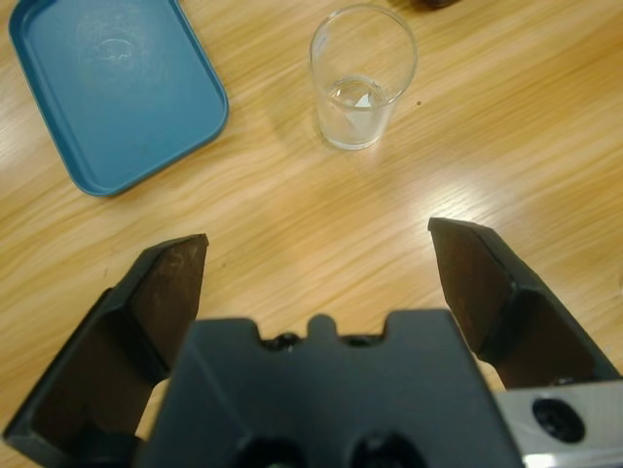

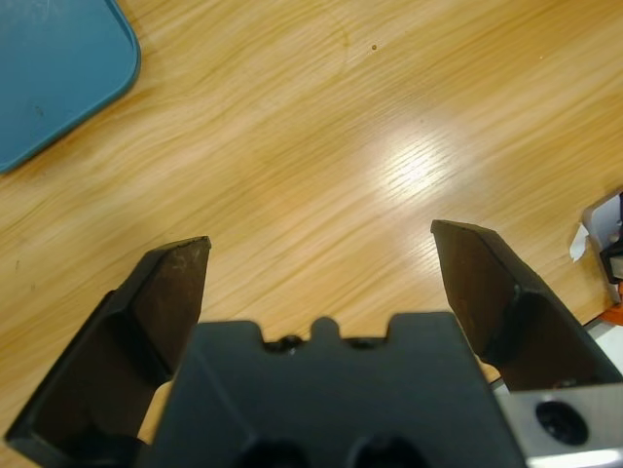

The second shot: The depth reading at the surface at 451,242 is 10.6 cm.
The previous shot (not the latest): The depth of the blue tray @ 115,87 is 28.5 cm.
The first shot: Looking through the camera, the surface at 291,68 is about 27.6 cm away.
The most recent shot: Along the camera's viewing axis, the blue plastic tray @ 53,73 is 21.3 cm out.
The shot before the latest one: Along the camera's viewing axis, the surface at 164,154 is 28.2 cm out.
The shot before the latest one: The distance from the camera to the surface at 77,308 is 28.9 cm.
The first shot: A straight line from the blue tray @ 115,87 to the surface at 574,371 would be 39.0 cm long.
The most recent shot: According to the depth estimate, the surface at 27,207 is 23.0 cm from the camera.
